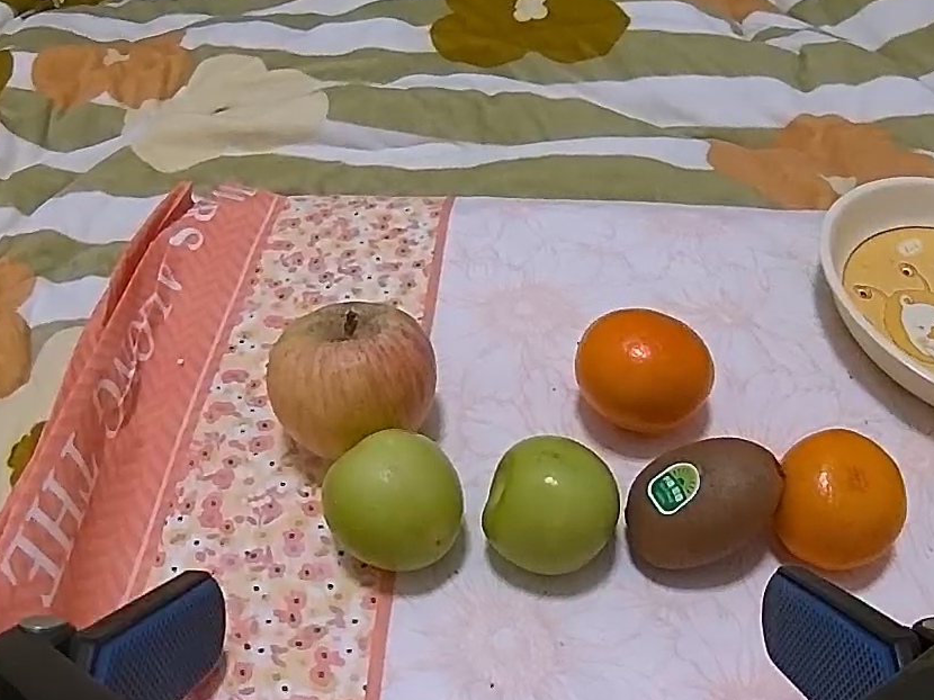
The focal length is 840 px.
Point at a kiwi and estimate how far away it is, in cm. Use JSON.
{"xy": [710, 496], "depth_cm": 30.9}
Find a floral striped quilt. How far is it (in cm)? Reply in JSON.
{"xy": [16, 120], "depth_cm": 92.0}
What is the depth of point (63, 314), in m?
0.755
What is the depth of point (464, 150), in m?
0.879
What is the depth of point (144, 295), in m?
0.436
